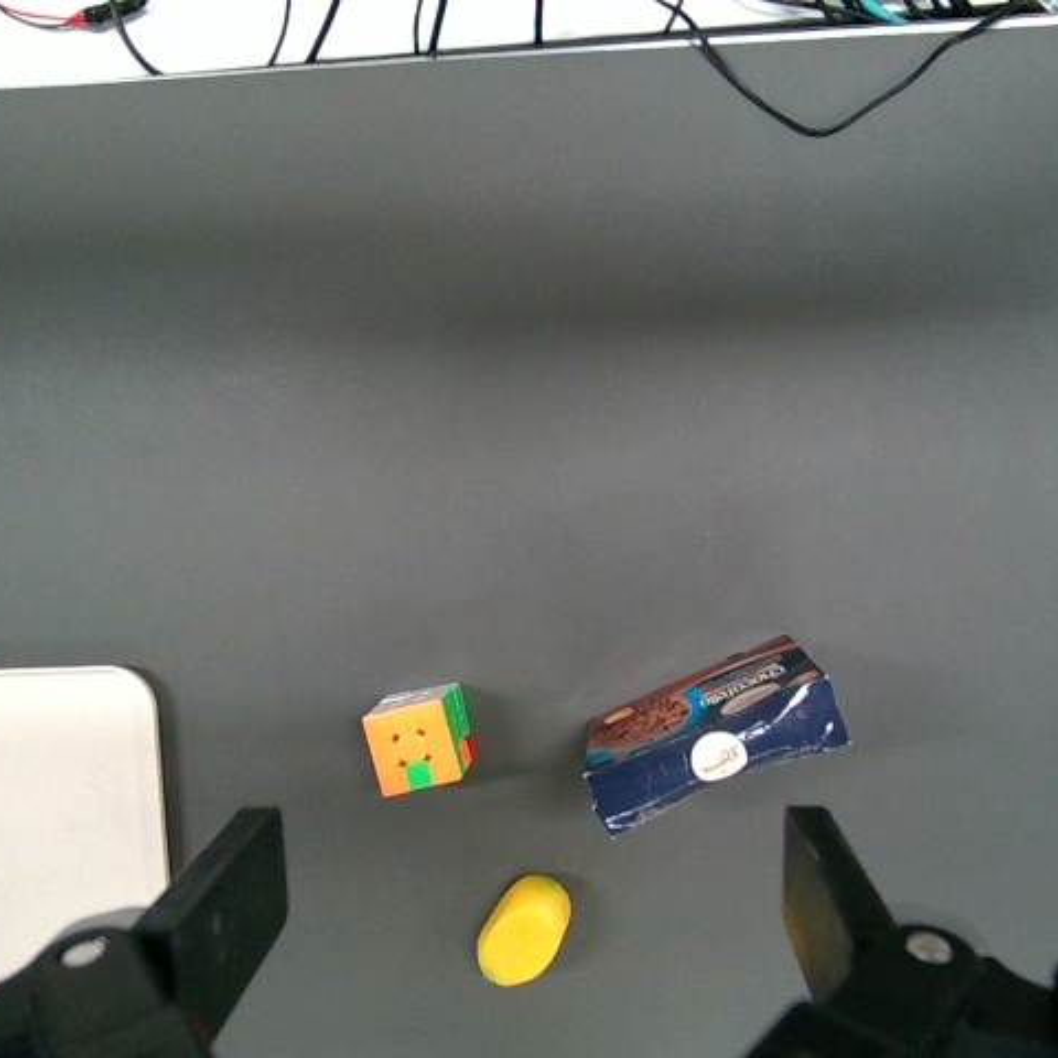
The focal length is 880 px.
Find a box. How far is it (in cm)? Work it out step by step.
Pixel: (761, 706)
Opposite edges: (586, 780), (830, 683)
Size in the image = sqrt((830 - 586)^2 + (780 - 683)^2) = 263 px
Actual size ≈ 15.5 cm
Depth = focal length * actual size / size in the image = 880 * 15.5 / 263 = 51.9 cm
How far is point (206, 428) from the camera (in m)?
0.626
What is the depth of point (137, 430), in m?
0.628
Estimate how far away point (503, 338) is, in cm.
61.7
